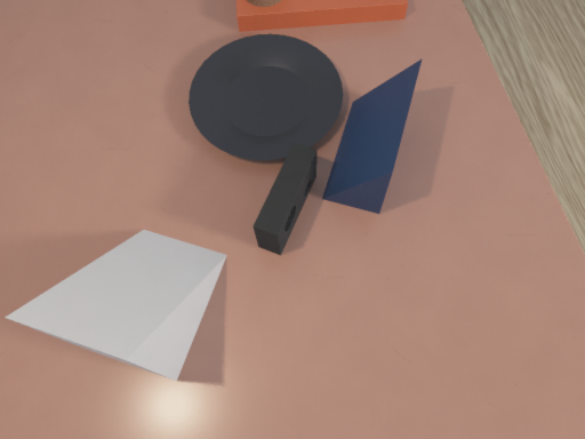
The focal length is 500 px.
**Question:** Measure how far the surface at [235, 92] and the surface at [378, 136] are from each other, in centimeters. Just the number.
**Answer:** 19

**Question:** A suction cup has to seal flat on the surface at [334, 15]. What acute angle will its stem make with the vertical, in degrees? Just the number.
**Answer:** 90

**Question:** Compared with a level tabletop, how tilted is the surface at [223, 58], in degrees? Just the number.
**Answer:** 16

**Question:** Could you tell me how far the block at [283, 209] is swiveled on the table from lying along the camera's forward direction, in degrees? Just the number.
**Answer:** 27

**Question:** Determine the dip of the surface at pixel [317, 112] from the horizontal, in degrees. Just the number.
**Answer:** 21

